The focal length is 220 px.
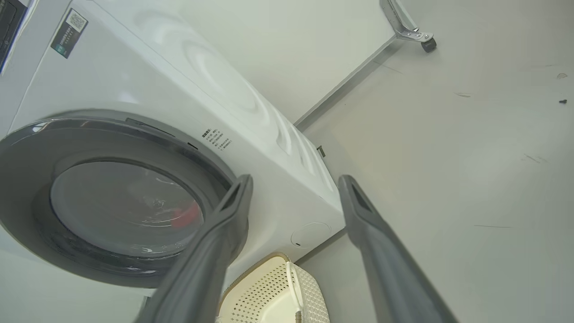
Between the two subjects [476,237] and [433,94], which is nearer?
[476,237]

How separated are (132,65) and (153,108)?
64 mm

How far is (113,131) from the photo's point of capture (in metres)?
0.318

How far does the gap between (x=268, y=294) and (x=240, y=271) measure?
0.344 ft

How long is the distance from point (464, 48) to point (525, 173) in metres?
0.504

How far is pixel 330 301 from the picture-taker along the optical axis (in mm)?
527

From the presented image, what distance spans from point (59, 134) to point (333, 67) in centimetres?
90.9

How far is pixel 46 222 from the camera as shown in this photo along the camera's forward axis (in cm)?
42.0

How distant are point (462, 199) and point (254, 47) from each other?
2.683ft

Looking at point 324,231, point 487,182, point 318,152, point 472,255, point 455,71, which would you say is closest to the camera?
point 472,255

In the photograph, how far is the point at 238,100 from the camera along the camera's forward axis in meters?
0.469

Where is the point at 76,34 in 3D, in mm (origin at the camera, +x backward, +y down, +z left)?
(-273, -165, 273)

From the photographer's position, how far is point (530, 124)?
0.447 meters

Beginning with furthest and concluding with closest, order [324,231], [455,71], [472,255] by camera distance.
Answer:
1. [455,71]
2. [324,231]
3. [472,255]

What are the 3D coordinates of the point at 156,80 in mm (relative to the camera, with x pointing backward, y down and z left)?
(-322, -118, 191)

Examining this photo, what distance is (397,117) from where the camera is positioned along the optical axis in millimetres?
737

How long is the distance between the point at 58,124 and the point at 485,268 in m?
0.710

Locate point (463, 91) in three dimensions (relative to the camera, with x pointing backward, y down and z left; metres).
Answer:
(-0.613, -0.195, -0.502)

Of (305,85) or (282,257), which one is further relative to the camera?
(305,85)

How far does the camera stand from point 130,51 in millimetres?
295

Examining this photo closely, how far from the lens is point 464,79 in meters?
0.633

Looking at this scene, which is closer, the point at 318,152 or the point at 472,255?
the point at 472,255

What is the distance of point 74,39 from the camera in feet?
0.905
